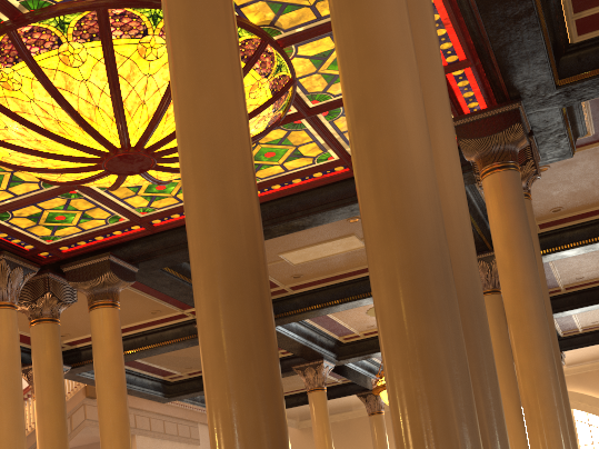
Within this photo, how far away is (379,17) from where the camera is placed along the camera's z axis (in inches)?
172

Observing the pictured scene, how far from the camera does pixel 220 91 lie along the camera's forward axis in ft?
15.1

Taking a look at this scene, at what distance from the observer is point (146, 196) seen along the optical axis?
10.5 metres

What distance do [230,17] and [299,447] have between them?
2316 centimetres

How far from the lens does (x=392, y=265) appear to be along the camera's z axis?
4.00 metres

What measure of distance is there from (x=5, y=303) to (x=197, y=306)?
6934 millimetres

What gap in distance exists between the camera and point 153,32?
731 cm

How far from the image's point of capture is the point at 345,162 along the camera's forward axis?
10330mm

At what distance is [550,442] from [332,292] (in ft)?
22.1

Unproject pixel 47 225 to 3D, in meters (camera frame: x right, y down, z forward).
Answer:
(-2.81, 0.02, 10.85)

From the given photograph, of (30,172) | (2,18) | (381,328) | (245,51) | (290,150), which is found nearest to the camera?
(381,328)

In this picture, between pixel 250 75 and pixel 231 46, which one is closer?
pixel 231 46

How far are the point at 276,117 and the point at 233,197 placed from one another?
4551 millimetres

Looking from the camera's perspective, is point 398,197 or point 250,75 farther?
point 250,75

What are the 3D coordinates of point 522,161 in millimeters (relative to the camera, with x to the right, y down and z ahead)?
(2179, -594, 9693)

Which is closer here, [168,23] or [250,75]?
[168,23]

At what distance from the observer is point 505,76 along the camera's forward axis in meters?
8.56

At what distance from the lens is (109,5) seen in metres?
7.11

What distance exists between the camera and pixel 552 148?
10.2 metres

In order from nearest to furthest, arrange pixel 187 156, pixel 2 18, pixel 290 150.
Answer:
1. pixel 187 156
2. pixel 2 18
3. pixel 290 150

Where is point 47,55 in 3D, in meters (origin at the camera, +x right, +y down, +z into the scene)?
(-1.86, -1.21, 7.30)

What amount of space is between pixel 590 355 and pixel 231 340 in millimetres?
20997

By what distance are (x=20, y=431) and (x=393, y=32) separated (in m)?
7.41
